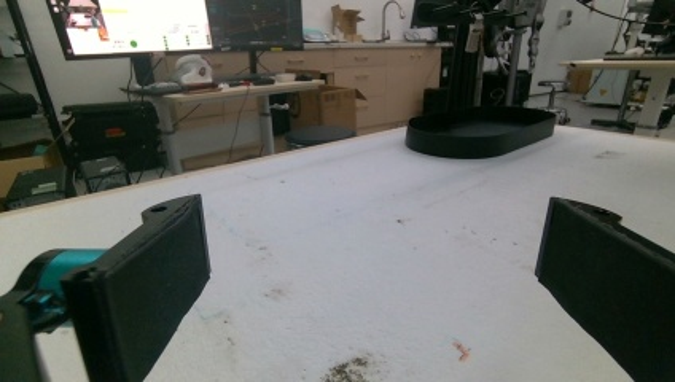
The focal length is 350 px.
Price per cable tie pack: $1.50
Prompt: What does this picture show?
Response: It shows a view between two dark gripper jaws over a smudged white tabletop, with a cluttered workroom behind it.

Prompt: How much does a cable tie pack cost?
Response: A cable tie pack costs $1.50.

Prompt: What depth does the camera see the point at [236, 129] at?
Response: 1.98 meters.

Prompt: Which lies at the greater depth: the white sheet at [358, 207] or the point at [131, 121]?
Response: The point at [131, 121].

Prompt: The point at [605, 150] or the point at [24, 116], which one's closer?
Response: The point at [605, 150].

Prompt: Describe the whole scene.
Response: Two dark gripper jaws reach in from the left and right over a white surface with some dirty marks on it. A black oval tray sits toward the far edge of the surface. Behind it is a room with monitors on a desk, light wood cabinets, cardboard boxes and other equipment.

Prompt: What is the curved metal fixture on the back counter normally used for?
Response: Dispensing water

